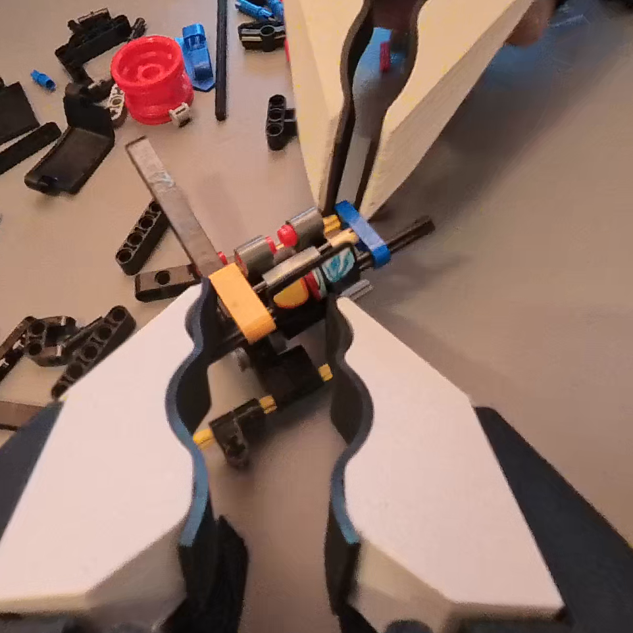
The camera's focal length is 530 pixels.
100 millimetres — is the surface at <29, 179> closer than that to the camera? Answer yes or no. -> No
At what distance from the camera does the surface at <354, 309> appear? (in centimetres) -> About 12.2 centimetres
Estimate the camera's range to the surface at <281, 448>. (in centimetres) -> About 16.3 centimetres
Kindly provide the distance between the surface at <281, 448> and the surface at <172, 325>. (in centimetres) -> About 6.7 centimetres
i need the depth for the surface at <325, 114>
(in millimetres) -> About 139 millimetres
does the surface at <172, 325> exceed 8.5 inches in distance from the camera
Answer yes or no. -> No
